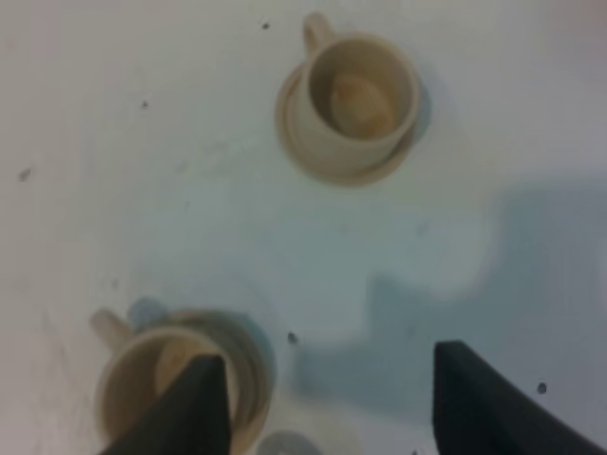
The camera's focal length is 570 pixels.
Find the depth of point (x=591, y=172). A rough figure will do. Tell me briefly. Roughly 12 in.
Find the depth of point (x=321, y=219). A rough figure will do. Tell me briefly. Roughly 11 in.
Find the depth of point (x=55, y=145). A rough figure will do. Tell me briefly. Roughly 11 in.
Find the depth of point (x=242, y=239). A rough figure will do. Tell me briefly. Roughly 11 in.
